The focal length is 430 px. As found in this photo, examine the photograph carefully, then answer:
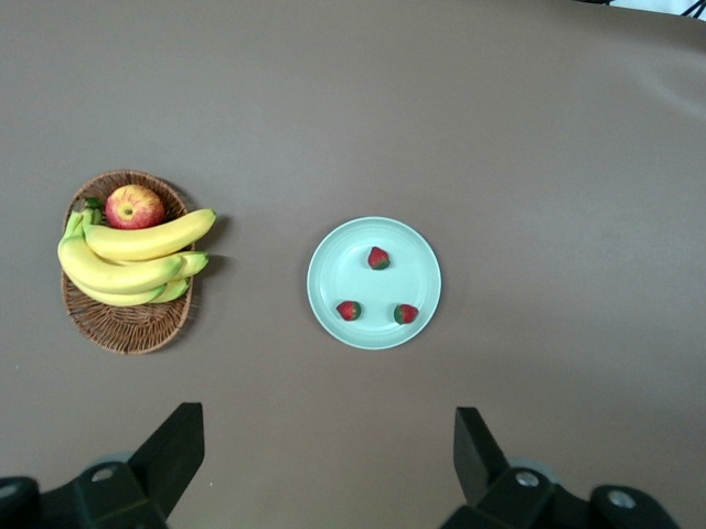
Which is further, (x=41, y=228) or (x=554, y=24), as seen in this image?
(x=41, y=228)

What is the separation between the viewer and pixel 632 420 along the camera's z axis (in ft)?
2.166

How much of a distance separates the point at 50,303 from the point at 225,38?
19.84 inches

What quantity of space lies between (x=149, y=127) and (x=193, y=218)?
178mm

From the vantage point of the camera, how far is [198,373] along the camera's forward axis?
68.5 cm

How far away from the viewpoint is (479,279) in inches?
25.62

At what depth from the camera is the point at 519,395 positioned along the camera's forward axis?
66.4 centimetres

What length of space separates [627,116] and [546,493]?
0.685m

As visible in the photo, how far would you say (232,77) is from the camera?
2.095 ft

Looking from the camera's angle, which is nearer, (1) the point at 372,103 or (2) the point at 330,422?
(1) the point at 372,103

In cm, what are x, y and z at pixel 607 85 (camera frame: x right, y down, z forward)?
(36.5, -26.8, 61.7)

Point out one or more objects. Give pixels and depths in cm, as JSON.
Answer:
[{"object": "plate", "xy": [331, 314], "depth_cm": 65.5}]

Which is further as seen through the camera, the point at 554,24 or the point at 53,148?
the point at 53,148

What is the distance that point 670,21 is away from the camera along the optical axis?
60.6 centimetres

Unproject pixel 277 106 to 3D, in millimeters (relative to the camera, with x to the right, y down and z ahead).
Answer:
(-119, -245, 640)

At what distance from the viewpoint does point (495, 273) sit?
0.649m

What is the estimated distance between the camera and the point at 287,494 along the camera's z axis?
0.697m

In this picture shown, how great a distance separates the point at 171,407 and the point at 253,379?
145 mm
